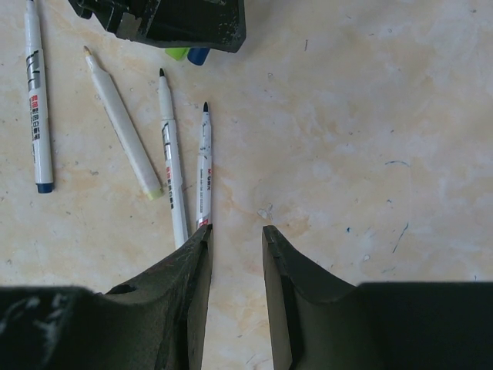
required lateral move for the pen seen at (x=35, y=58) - Left
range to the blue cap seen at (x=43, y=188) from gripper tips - 15.7 centimetres
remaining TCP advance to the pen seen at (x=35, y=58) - 11.6 centimetres
